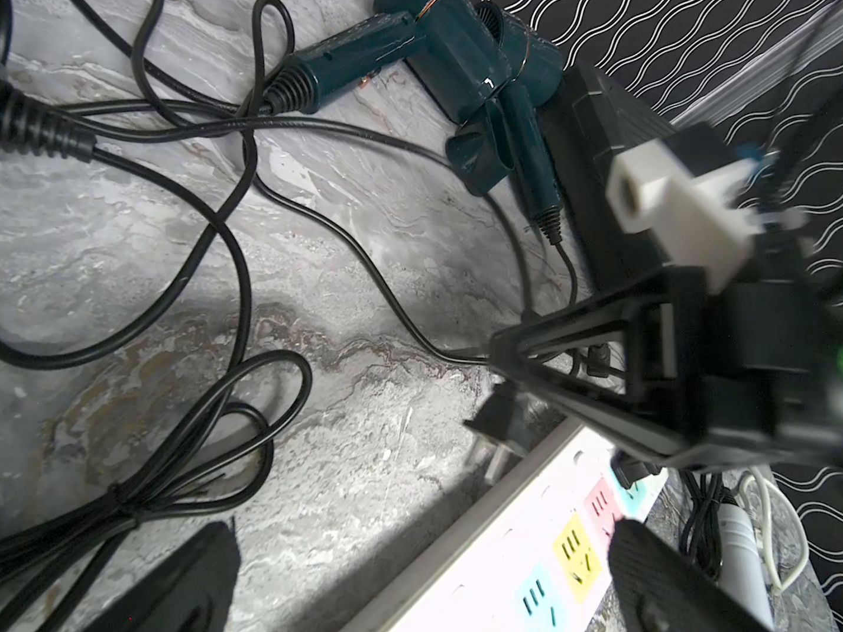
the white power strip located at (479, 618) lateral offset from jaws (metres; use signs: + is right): +0.024
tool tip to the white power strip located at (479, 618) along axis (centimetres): 4.1
